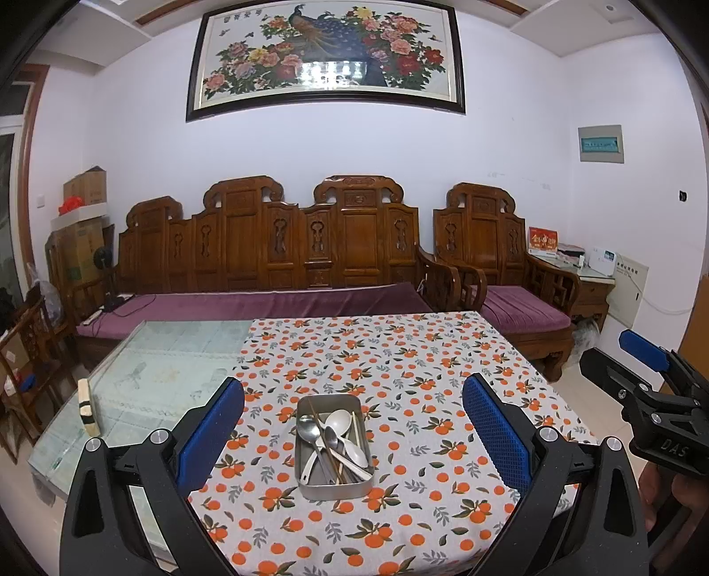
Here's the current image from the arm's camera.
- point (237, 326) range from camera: 88.1 centimetres
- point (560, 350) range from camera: 117.5 centimetres
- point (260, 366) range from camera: 68.4 centimetres
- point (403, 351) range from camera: 76.3 centimetres
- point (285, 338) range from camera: 82.3 centimetres
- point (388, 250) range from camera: 156.4 centimetres
